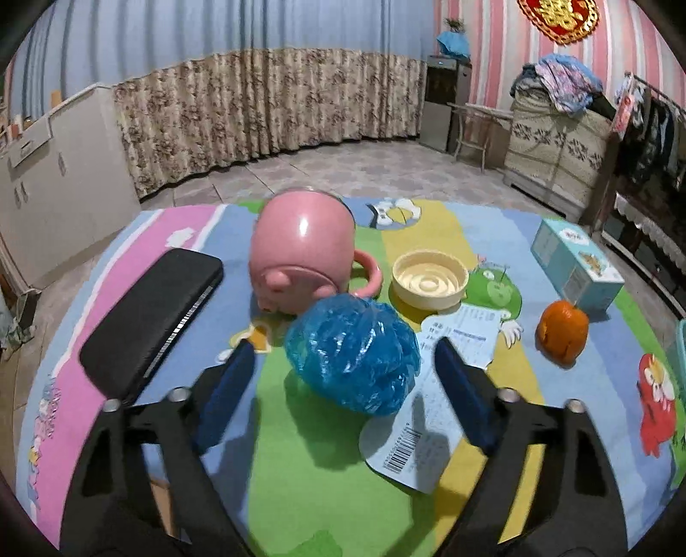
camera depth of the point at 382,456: 0.4 ft.
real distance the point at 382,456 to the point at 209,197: 5.7 ft.
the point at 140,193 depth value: 4.9 ft.
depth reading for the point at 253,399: 0.5 ft.
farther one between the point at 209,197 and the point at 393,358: The point at 209,197.
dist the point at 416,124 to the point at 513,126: 4.1 ft.
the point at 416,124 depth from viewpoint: 8.3 ft.
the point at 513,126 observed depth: 5.0 ft.
